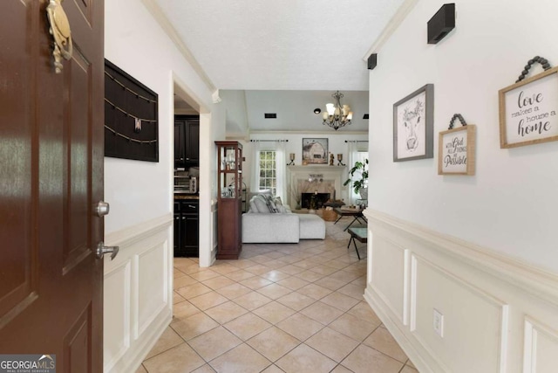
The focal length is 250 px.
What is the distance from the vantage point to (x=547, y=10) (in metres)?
0.90

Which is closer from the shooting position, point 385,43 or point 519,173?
point 519,173

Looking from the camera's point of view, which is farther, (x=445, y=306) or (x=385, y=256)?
(x=385, y=256)

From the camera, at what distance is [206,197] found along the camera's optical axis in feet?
11.4

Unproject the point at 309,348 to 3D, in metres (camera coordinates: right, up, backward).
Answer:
(0.23, -1.18, -1.86)

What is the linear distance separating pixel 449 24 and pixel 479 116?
1.84 feet

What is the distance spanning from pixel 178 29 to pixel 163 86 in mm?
502

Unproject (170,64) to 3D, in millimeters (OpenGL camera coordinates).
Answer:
(-913, 1027, -2145)

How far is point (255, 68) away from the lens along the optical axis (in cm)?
281

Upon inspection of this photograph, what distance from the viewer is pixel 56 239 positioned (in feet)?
2.09

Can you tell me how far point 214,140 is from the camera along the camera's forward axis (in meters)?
3.73

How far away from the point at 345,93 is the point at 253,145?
3.21 m

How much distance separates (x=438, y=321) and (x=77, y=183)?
1874 millimetres

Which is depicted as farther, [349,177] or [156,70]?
[349,177]

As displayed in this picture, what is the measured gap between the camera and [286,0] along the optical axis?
68.7 inches

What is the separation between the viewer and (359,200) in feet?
25.5

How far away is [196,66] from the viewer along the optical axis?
273 centimetres

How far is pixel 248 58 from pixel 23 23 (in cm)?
232

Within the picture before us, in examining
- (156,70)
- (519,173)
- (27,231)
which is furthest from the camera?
(156,70)

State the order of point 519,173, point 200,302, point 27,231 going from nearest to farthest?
1. point 27,231
2. point 519,173
3. point 200,302

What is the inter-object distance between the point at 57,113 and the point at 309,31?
198 centimetres

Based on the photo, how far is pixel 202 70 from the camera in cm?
288

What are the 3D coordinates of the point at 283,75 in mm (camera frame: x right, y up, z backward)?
(56, 1287, -2963)
